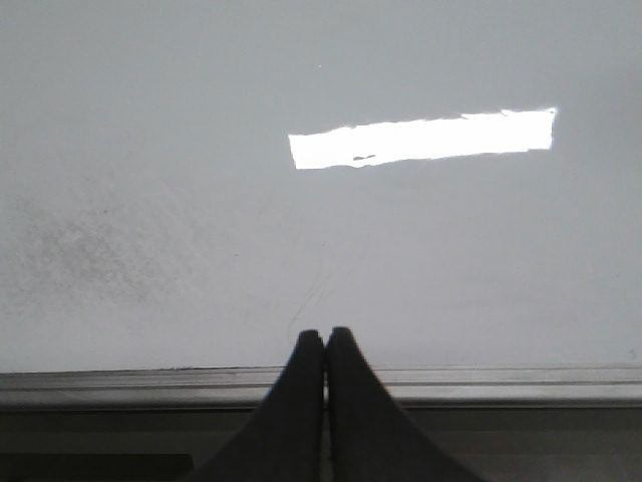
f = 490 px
(1) Where along the depth axis is the spot at pixel (340,228), counting from the camera? Round it.
Solution: 30 cm
(2) The spot at pixel (169,134) — depth? Round it.
Solution: 34 cm
(3) Estimate depth: the spot at pixel (374,259). Round it.
Solution: 29 cm
(4) Report the depth value at the spot at pixel (178,352). Round it.
Solution: 30 cm
(5) Tell me which of the spot at pixel (267,331) and the spot at pixel (563,391) is more distant from the lens.
Solution: the spot at pixel (267,331)
(6) Are the camera and the spot at pixel (51,317) separated by more than 60 cm? Write 1 for yes and 0 for no.
Solution: 0
(7) How far is the spot at pixel (563,391) to the spot at pixel (267,331)? Round it.
Solution: 16 cm
